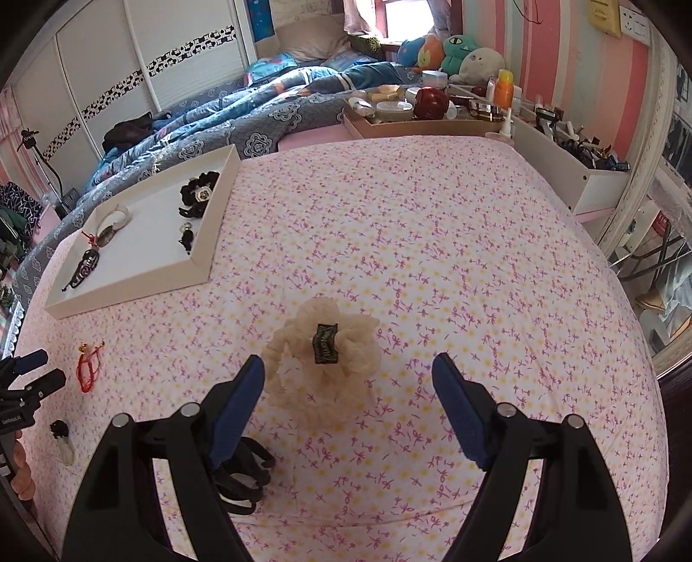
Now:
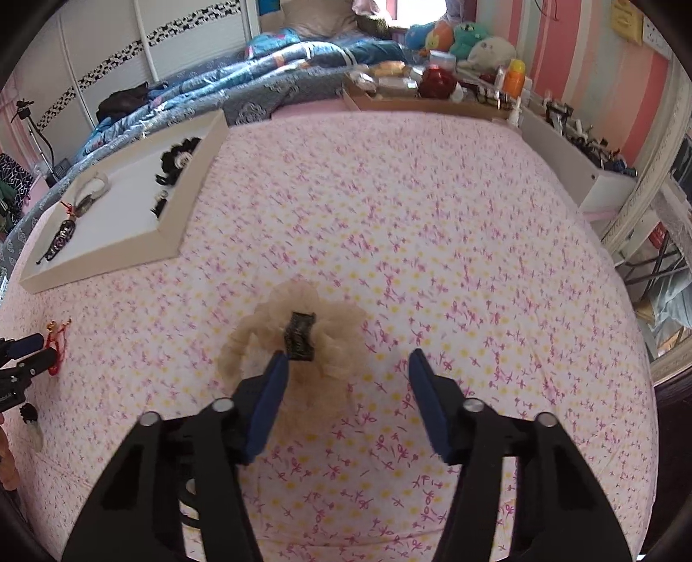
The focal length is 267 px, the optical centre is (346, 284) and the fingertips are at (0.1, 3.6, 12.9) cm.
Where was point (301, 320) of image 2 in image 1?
[326, 330]
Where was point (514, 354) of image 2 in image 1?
[510, 348]
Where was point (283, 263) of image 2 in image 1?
[305, 284]
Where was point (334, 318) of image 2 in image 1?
[353, 327]
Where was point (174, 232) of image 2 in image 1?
[205, 261]
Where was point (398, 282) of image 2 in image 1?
[406, 295]
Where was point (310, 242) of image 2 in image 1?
[327, 265]
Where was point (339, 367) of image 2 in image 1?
[360, 366]
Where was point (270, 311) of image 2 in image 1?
[299, 325]
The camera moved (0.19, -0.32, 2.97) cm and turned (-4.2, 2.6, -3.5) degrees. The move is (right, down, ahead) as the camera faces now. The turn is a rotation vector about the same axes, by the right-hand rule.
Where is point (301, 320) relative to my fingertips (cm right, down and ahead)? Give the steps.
In image 1: (326, 330)
Lens distortion: small
With the camera's turn undone = (326, 330) rotated by (4.2, -2.6, 3.5) degrees = (312, 309)
Shift in x = 312 - 301 = 11 px
Pixels from centre = 312 - 346 = -34 px
Depth = (focal length × move right - pixels from centre × move ahead) / shift = (267 × 0.19 - (-34) × 2.97) / 11 = (50.73 - (-100.98)) / 11 = 151.71 / 11 = 13.8 cm
Right of the camera = (x - centre x) × depth / focal length = (301 - 346) × 13.8 / 267 = -2.3 cm
Down from the camera = (y - centre y) × depth / focal length = (320 - 284) × 13.8 / 267 = 1.9 cm
Offset = (right, down, depth) - fingertips = (-2.3, 1.9, 13.8) - (0.1, 3.6, 12.9) = (-2.4, -1.7, 0.9) cm
Between the fingers? maybe
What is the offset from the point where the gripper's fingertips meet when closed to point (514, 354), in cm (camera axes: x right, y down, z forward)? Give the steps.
In image 1: (510, 348)
Lens distortion: noticeable, but triangulation still works here
With the camera's turn undone = (510, 348) rotated by (4.2, -2.6, 3.5) degrees = (488, 335)
Shift in x = 488 - 514 = -26 px
Pixels from centre = 488 - 346 = 142 px
Depth = (focal length × move right - pixels from centre × move ahead) / shift = (267 × 0.19 - 142 × 2.97) / (-26) = (50.73 - 421.74) / (-26) = -371.01 / (-26) = 14.3 cm
Right of the camera ≈ 10.8 cm
Down from the camera ≈ 4.5 cm
Offset = (right, down, depth) - fingertips = (10.8, 4.5, 14.3) - (0.1, 3.6, 12.9) = (10.7, 0.9, 1.4) cm
Between the fingers? no
